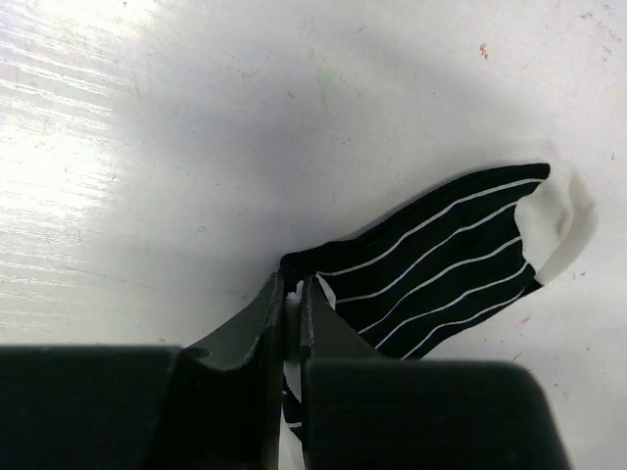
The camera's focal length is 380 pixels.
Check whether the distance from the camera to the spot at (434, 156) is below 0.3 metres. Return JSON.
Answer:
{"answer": true}
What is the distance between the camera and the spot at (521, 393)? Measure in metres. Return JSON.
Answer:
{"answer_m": 0.033}
